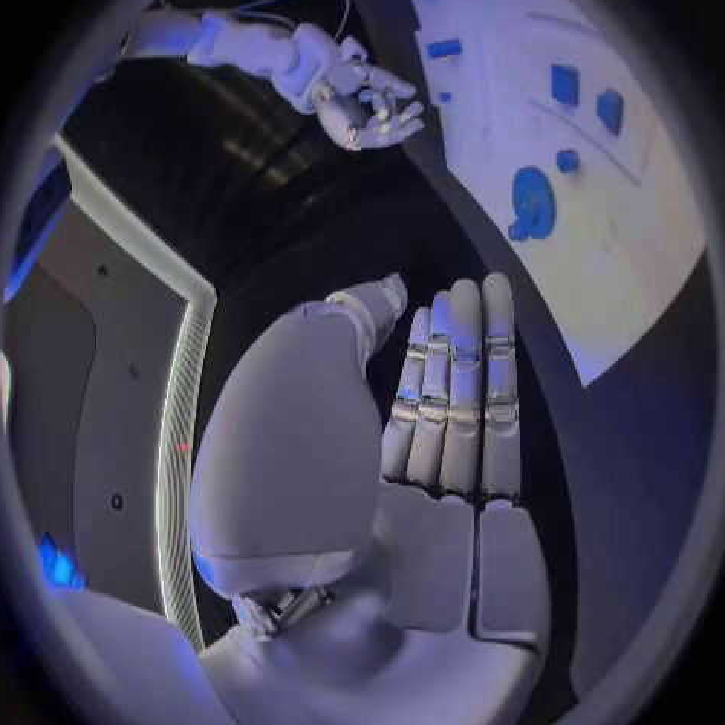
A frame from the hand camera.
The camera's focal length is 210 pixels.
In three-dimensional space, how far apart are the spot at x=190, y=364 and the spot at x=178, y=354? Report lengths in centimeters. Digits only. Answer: 11
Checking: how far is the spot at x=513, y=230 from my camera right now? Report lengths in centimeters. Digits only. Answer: 18
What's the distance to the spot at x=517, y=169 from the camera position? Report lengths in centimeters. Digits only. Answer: 14
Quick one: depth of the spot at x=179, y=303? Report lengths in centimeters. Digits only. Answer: 120
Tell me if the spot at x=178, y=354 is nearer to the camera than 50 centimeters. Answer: nope
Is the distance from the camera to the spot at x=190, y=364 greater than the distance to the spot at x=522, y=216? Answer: yep
